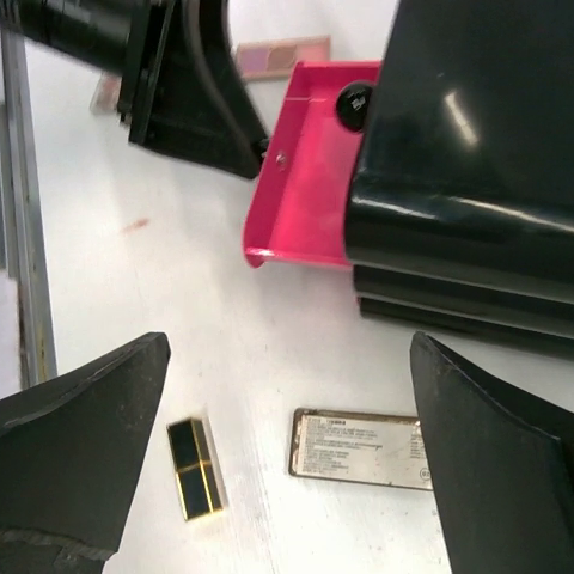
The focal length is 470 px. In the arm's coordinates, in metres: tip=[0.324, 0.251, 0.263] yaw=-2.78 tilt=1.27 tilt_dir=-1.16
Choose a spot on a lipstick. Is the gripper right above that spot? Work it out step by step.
Lipstick: pixel (195, 468)
Where the gripper would land: (343, 425)
Error right in the image ≈ -0.115 m
Error up in the image ≈ -0.032 m
Image right, in the arm's axes = (cos(yaw), sin(yaw)) = (cos(-2.78), sin(-2.78)) = (-0.935, -0.354)
Image up, in the arm's axes = (-sin(yaw), cos(yaw)) = (0.354, -0.935)
Move = error right × image right + error up × image up = -0.115 × (-0.935, -0.354) + (-0.032) × (0.354, -0.935) = (0.096, 0.071) m
Target = tip + move = (0.324, 0.251) + (0.096, 0.071) = (0.420, 0.322) m
Length of the move = √(0.096² + 0.071²) = 0.119 m
Lined up (within 0.02 m)? 0.119 ≥ 0.02, so no
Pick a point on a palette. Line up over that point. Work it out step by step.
Palette: pixel (361, 449)
Where the gripper would land: (343, 425)
Error right in the image ≈ 0.014 m
Error up in the image ≈ -0.018 m
Image right, in the arm's axes = (cos(yaw), sin(yaw)) = (cos(-2.78), sin(-2.78)) = (-0.935, -0.354)
Image up, in the arm's axes = (-sin(yaw), cos(yaw)) = (0.354, -0.935)
Move = error right × image right + error up × image up = 0.014 × (-0.935, -0.354) + (-0.018) × (0.354, -0.935) = (-0.019, 0.012) m
Target = tip + move = (0.324, 0.251) + (-0.019, 0.012) = (0.305, 0.263) m
Length of the move = √((-0.019)² + 0.012²) = 0.022 m
Lined up before moving (within 0.02 m)? 0.022 ≥ 0.02, so no
